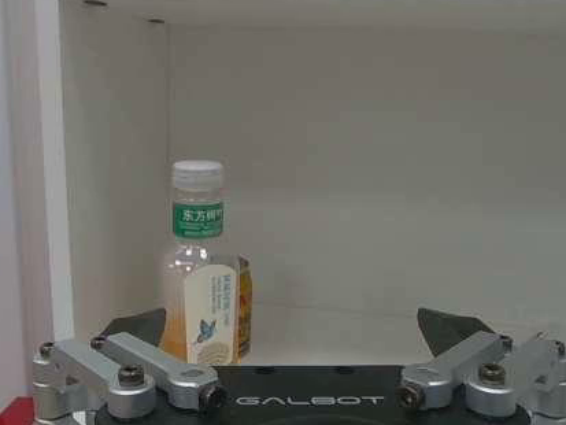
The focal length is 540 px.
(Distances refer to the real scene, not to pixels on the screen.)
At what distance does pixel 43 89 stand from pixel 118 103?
3.93 inches

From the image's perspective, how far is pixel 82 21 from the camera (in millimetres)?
409

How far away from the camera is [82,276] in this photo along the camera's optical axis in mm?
441

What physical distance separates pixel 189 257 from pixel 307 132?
0.810 ft

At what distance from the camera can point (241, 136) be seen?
61.8 cm

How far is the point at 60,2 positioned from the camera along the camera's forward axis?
0.375m

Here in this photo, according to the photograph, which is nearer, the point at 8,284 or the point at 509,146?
the point at 509,146

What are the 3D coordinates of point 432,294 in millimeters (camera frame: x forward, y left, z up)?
(636, -173, -94)

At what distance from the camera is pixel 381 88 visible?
23.13 inches

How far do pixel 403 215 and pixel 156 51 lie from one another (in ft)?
1.078

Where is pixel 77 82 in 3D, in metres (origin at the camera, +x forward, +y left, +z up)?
(0.407, 0.159, 0.100)

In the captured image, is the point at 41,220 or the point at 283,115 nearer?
the point at 283,115

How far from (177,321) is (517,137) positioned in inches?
16.00

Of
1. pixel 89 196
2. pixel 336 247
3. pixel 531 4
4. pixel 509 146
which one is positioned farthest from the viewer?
pixel 336 247

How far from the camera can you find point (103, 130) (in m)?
0.459

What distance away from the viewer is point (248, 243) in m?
0.648

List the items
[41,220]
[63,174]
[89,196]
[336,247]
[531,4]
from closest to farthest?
[531,4] < [63,174] < [89,196] < [336,247] < [41,220]

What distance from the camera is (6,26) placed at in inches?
24.82

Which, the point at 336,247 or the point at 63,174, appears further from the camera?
the point at 336,247

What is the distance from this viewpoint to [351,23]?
1.708 ft

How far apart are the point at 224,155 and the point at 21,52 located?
0.931ft

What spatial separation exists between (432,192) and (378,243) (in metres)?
0.083

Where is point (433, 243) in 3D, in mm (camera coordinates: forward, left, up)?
(622, -171, -35)
